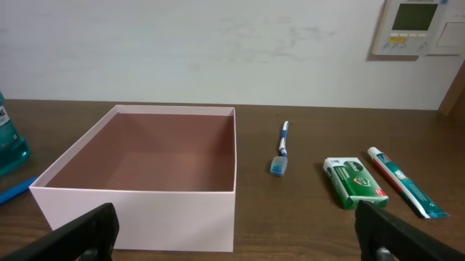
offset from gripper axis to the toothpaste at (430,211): Right 262 millimeters; down 154 millimeters.
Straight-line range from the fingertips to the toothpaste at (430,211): 345 millimeters.
